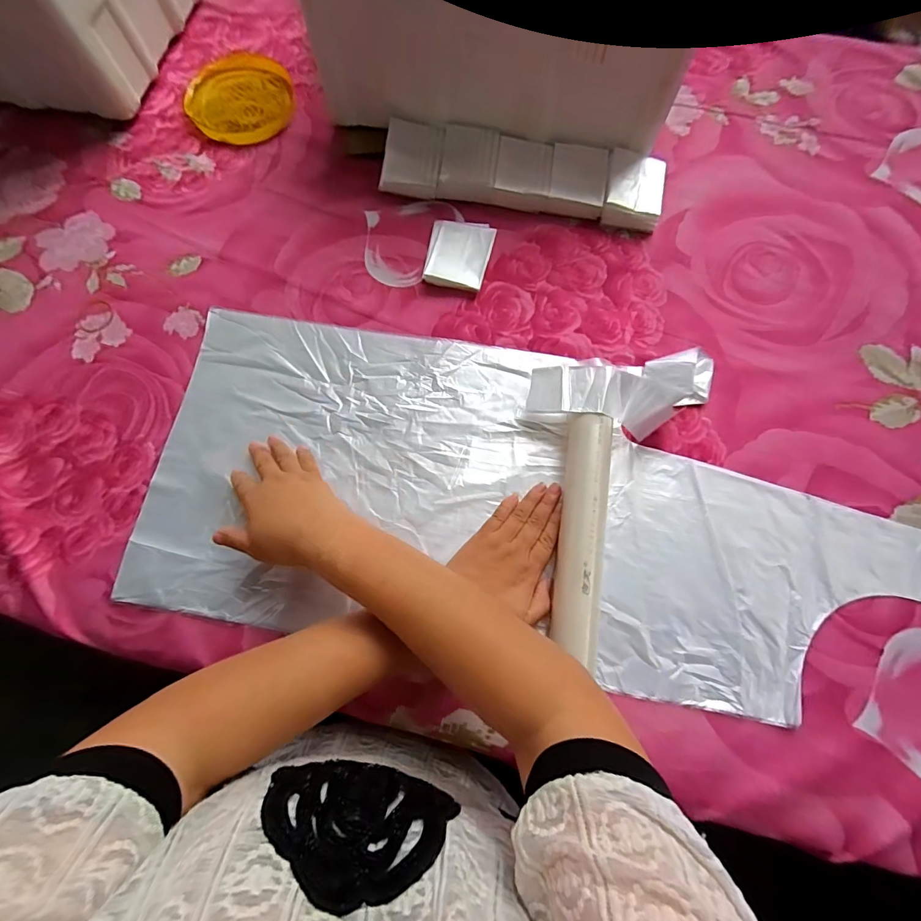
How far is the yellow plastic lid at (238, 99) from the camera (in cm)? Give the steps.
Opposite edges: (183, 98), (294, 98)
Physical size ≈ 14.3 cm
Size in pixels = 294 − 183 = 111 px
Focal length ≈ 430 px
Distance from the camera = focal length × physical size ÷ size in pixels = 430 × 14.3 ÷ 111 = 55.4 cm
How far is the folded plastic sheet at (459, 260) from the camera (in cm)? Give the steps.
Opposite edges: (467, 222), (451, 289)
Physical size ≈ 7.7 cm
Size in pixels = √((467 − 451)² + (289 − 222)²) = 69 px
Distance from the camera = focal length × physical size ÷ size in pixels = 430 × 7.7 ÷ 69 = 48.0 cm
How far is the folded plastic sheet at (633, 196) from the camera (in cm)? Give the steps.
Opposite edges: (641, 156), (629, 231)
Physical size ≈ 8.8 cm
Size in pixels = √((641 − 629)² + (231 − 156)²) = 76 px
Distance from the camera = focal length × physical size ÷ size in pixels = 430 × 8.8 ÷ 76 = 49.8 cm
